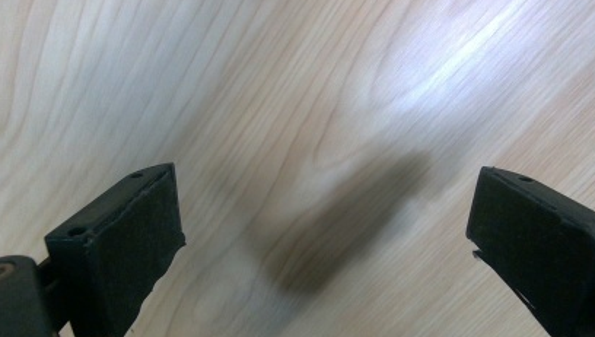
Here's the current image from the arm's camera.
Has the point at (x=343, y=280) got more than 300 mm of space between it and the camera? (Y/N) N
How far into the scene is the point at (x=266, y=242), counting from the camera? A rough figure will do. 121 mm
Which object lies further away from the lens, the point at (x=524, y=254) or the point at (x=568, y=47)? the point at (x=568, y=47)
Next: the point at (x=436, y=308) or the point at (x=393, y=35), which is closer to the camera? the point at (x=393, y=35)
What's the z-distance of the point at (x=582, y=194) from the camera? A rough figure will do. 119 mm
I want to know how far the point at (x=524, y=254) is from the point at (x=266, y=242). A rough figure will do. 81 mm
